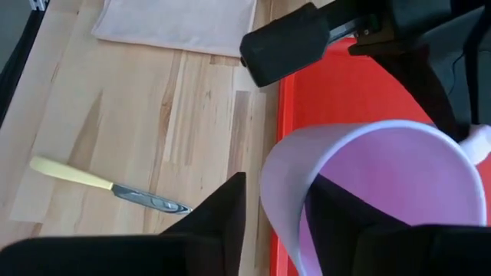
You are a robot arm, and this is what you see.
**What's the distance between the gripper's fingertips and the beige napkin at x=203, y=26?
A) 20 in B) 14 in**
B

**How much approach distance remains between the fingertips and the yellow-handled knife?
A) 4 in B) 7 in C) 2 in**
B

**For the next grasp on the yellow-handled knife, shift left or shift right?
A) left B) right**
A

